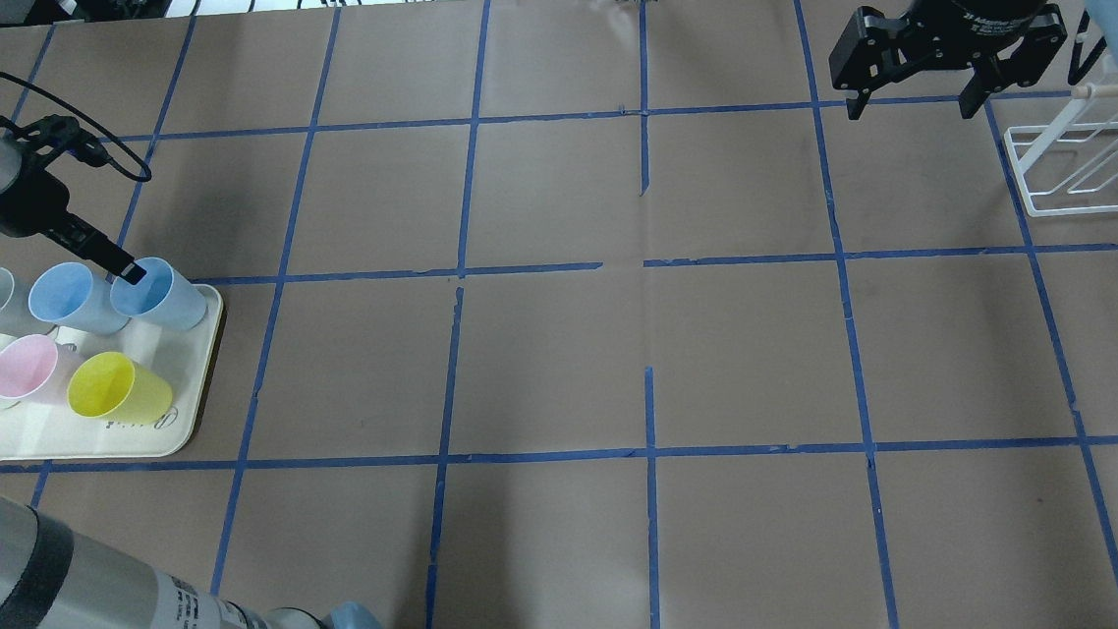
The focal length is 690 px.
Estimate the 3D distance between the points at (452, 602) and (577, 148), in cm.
58.4
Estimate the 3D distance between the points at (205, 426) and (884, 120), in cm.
95.9
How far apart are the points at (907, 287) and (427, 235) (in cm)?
62.2
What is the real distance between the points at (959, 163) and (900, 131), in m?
0.089
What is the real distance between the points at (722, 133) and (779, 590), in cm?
57.9
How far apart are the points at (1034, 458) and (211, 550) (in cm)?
92.4
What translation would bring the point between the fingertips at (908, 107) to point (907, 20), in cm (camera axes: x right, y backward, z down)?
-3.7, 9.0, -3.8
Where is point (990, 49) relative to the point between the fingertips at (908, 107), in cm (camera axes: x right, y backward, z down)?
0.3, 12.3, -0.7
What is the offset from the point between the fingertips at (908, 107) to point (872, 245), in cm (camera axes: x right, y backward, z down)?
8.1, -31.3, 9.9
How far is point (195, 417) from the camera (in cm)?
82.7
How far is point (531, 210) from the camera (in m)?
0.923
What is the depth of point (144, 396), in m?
0.787
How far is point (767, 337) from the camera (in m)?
0.835
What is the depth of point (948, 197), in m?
0.902
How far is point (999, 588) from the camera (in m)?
0.714
